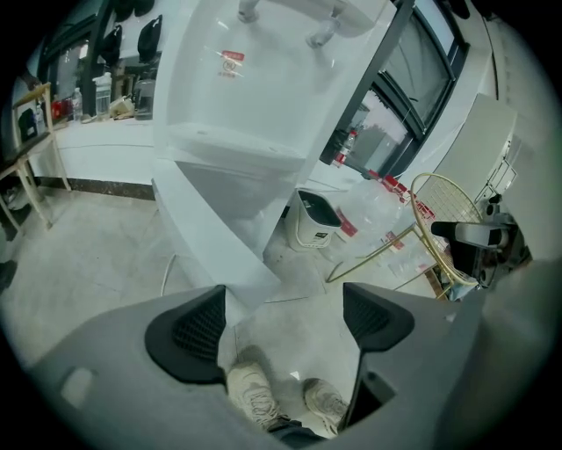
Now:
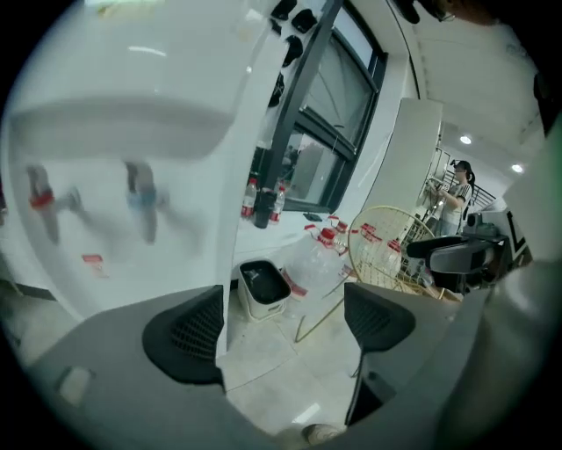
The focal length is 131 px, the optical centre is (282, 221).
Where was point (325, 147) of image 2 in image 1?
[396, 116]
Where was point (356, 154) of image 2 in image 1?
[425, 134]
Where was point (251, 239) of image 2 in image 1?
[314, 170]
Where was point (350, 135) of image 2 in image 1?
[422, 114]
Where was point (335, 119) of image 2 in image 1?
[410, 92]
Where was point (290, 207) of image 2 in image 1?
[351, 164]
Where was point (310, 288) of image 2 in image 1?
[361, 228]
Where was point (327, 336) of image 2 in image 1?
hidden
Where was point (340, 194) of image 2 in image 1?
[400, 170]
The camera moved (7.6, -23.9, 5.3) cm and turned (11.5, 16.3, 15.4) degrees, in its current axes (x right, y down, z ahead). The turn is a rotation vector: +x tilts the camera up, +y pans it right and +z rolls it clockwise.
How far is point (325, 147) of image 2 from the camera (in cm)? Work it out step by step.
Same point in image 1: (396, 116)
Lens distortion: too large to triangulate
Estimated depth: about 107.1 cm
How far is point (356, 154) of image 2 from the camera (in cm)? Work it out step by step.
Same point in image 1: (425, 134)
Lens distortion: too large to triangulate
Estimated depth: about 118.3 cm
